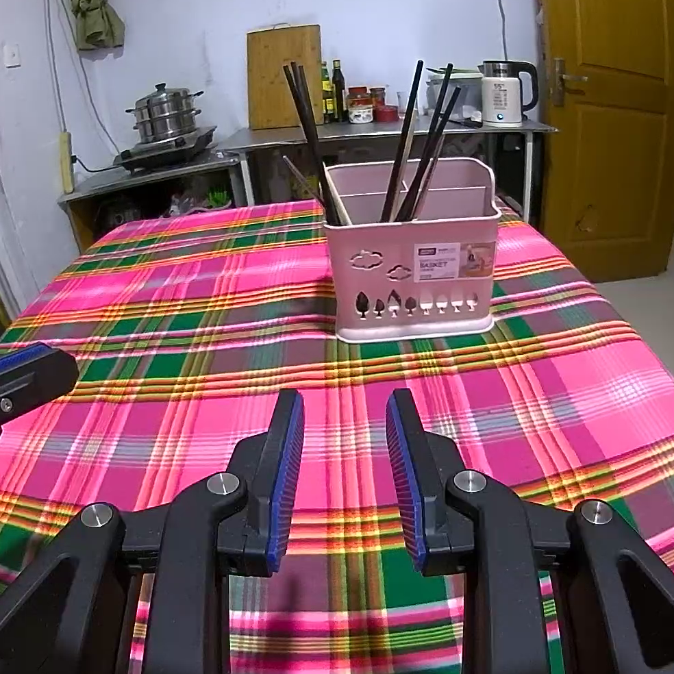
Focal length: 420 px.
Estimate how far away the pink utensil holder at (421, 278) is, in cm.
35.0
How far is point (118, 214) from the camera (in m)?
1.51
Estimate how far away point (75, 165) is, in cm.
138.5
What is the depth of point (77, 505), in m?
0.23
